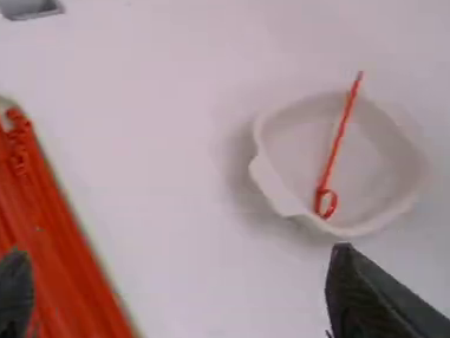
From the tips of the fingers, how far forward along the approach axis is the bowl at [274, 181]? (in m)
Something like 0.255 metres.

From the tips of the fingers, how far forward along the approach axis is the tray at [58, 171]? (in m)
Something like 0.249 metres.

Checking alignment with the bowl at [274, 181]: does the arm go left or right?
Easy: right.

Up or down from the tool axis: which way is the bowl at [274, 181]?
Move the gripper down.

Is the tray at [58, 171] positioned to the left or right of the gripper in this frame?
The answer is left.

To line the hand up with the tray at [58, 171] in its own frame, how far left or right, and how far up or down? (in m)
The gripper should go 0.101 metres to the left and 0.147 metres down.

